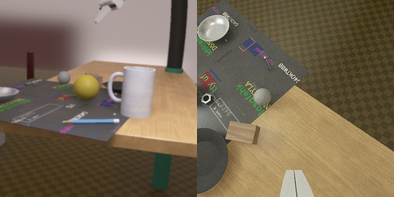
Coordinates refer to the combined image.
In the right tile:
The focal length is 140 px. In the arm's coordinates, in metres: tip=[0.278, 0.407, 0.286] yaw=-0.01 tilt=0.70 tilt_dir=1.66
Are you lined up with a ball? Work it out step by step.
Ball: at (262, 97)
Where the gripper would land if lowered vertically: (294, 159)
Gap right in the image ≈ -0.068 m
Gap up in the image ≈ 0.136 m
Image right, in the arm's axes = (cos(yaw), sin(yaw)) = (cos(-0.01), sin(-0.01)) = (1.000, -0.010)
Image up, in the arm's axes = (-sin(yaw), cos(yaw)) = (0.010, 1.000)
Move = gap right × image right + gap up × image up = -0.068 × (1.000, -0.010) + 0.136 × (0.010, 1.000) = (-0.067, 0.137) m
New position = tip + move = (0.278, 0.407) + (-0.067, 0.137) = (0.211, 0.544) m
Length of the move = √((-0.067)² + 0.137²) = 0.153 m
Lined up (within 0.02 m)? 0.153 ≥ 0.02, so no
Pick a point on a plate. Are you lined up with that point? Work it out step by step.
Plate: at (199, 161)
Where the gripper would land if lowered vertically: (294, 159)
Gap right in the image ≈ -0.226 m
Gap up in the image ≈ -0.004 m
Image right, in the arm's axes = (cos(yaw), sin(yaw)) = (cos(-0.01), sin(-0.01)) = (1.000, -0.010)
Image up, in the arm's axes = (-sin(yaw), cos(yaw)) = (0.010, 1.000)
Move = gap right × image right + gap up × image up = -0.226 × (1.000, -0.010) + (-0.004) × (0.010, 1.000) = (-0.226, -0.002) m
New position = tip + move = (0.278, 0.407) + (-0.226, -0.002) = (0.052, 0.405) m
Length of the move = √((-0.226)² + (-0.002)²) = 0.226 m
Lined up (within 0.02 m)? 0.226 ≥ 0.02, so no
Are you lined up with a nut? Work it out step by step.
Nut: at (205, 97)
Where the gripper would land if lowered vertically: (294, 159)
Gap right in the image ≈ -0.233 m
Gap up in the image ≈ 0.157 m
Image right, in the arm's axes = (cos(yaw), sin(yaw)) = (cos(-0.01), sin(-0.01)) = (1.000, -0.010)
Image up, in the arm's axes = (-sin(yaw), cos(yaw)) = (0.010, 1.000)
Move = gap right × image right + gap up × image up = -0.233 × (1.000, -0.010) + 0.157 × (0.010, 1.000) = (-0.231, 0.159) m
New position = tip + move = (0.278, 0.407) + (-0.231, 0.159) = (0.047, 0.566) m
Length of the move = √((-0.231)² + 0.159²) = 0.280 m
Lined up (within 0.02 m)? 0.280 ≥ 0.02, so no
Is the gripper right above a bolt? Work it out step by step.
Bolt: at (267, 63)
Where the gripper would land if lowered vertically: (294, 159)
Gap right in the image ≈ -0.063 m
Gap up in the image ≈ 0.249 m
Image right, in the arm's axes = (cos(yaw), sin(yaw)) = (cos(-0.01), sin(-0.01)) = (1.000, -0.010)
Image up, in the arm's axes = (-sin(yaw), cos(yaw)) = (0.010, 1.000)
Move = gap right × image right + gap up × image up = -0.063 × (1.000, -0.010) + 0.249 × (0.010, 1.000) = (-0.061, 0.250) m
New position = tip + move = (0.278, 0.407) + (-0.061, 0.250) = (0.217, 0.657) m
Length of the move = √((-0.061)² + 0.250²) = 0.257 m
Lined up (within 0.02 m)? 0.257 ≥ 0.02, so no
